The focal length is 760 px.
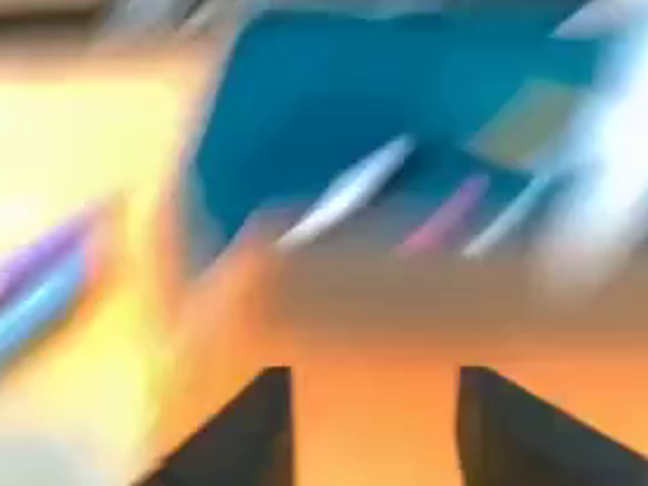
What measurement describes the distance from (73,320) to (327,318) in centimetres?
11.4

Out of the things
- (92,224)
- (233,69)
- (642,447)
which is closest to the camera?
(642,447)

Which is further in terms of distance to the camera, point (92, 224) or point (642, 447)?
point (92, 224)

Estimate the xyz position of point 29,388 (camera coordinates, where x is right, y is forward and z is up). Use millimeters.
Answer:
(-119, 301, -59)

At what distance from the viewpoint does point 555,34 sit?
406mm

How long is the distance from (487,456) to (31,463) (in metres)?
0.15

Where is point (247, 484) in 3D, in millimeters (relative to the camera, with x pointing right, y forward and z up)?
(-7, 70, -22)

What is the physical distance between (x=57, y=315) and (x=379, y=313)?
0.464 feet

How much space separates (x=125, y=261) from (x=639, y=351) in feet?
0.75

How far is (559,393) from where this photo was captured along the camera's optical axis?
1.006 feet

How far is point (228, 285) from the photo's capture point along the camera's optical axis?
0.929 feet

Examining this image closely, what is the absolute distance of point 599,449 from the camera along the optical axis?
0.256ft

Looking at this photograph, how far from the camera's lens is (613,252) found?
0.28 m

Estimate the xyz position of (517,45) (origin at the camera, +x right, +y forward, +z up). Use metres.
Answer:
(0.102, 0.407, 0.104)

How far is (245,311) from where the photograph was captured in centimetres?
29.5

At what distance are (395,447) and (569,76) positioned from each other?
22.2 centimetres

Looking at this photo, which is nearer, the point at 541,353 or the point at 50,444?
the point at 50,444

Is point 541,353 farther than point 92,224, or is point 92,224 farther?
point 92,224

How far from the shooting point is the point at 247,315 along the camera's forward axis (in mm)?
297

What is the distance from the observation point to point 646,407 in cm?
30.3

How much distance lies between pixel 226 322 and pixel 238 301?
15mm

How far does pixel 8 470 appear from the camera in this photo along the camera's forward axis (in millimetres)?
198

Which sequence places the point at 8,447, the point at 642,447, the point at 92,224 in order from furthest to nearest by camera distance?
the point at 92,224 > the point at 642,447 > the point at 8,447
